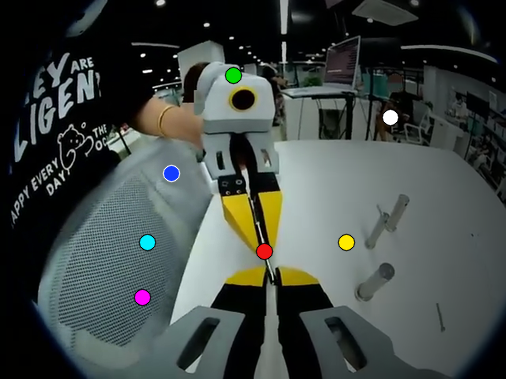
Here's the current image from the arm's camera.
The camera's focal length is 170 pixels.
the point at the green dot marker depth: 12.7 centimetres.
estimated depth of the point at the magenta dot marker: 14.4 centimetres.
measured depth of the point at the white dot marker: 147.7 centimetres.
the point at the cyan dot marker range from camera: 19.4 centimetres.
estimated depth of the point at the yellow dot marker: 21.7 centimetres.
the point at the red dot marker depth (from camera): 11.6 centimetres.
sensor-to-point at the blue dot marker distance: 28.3 centimetres.
